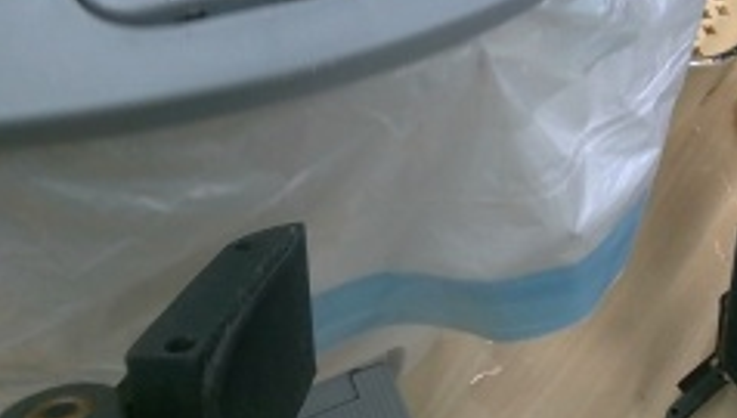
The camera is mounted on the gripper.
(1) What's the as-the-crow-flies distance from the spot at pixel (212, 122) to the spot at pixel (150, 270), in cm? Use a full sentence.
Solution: Taking depth into account, the spot at pixel (212, 122) and the spot at pixel (150, 270) are 3.2 cm apart.
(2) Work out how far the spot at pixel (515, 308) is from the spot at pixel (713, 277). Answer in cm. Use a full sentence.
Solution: The real-world distance between the spot at pixel (515, 308) and the spot at pixel (713, 277) is approximately 25.7 cm.
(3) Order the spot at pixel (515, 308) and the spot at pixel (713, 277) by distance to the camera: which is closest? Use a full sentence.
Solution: Depth-wise, of the spot at pixel (515, 308) and the spot at pixel (713, 277), the nearer is the spot at pixel (515, 308).
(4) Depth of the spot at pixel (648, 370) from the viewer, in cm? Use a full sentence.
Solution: The camera sees the spot at pixel (648, 370) at a depth of 31.9 cm.
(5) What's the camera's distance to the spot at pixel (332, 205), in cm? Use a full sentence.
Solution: As far as I can tell, the spot at pixel (332, 205) is 12.5 cm from the camera.
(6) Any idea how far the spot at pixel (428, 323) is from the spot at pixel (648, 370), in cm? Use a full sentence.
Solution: In the real scene, the spot at pixel (428, 323) and the spot at pixel (648, 370) are separated by 21.0 cm, point to point.
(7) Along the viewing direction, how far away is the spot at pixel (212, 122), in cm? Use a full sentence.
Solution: The spot at pixel (212, 122) sits 9.9 cm from the camera.
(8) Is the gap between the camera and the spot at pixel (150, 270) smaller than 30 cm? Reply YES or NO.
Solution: YES
